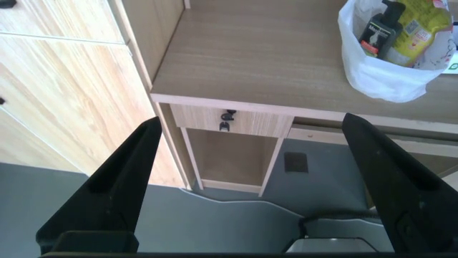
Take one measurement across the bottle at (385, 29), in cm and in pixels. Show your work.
Physical size ≈ 5.9 cm
Endpoints: (371, 20), (396, 36)
Size in pixels = √((396 − 371)² + (36 − 20)²) = 30 px
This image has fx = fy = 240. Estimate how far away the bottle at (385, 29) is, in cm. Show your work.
Depth = focal length × physical size / size in pixels = 240 × 5.9 / 30 = 47.2 cm
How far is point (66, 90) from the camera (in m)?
0.516
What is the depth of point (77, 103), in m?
0.550
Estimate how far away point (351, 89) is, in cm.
48.8
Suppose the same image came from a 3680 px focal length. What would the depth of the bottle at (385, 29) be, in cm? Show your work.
Depth = focal length × physical size / size in pixels = 3680 × 5.9 / 30 = 723.7 cm
